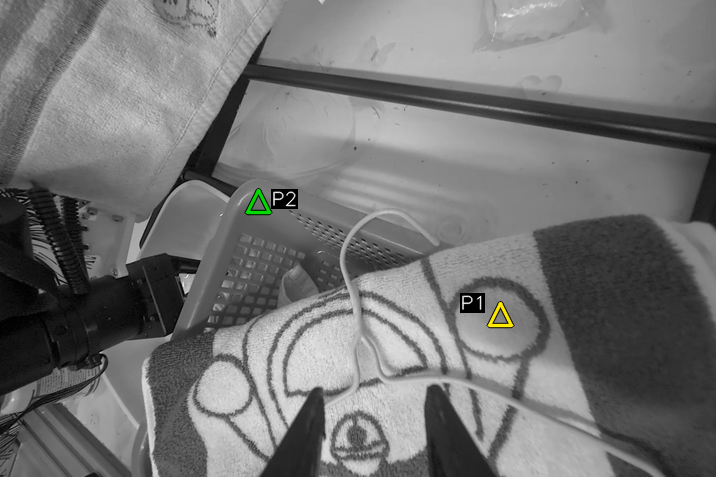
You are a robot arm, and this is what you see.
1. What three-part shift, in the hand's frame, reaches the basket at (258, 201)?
left: 10.4cm, up: 0.4cm, forward: 17.0cm
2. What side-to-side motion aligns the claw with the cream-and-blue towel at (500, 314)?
right: 6.2cm
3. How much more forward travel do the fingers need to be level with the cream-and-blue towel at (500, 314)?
4.7cm
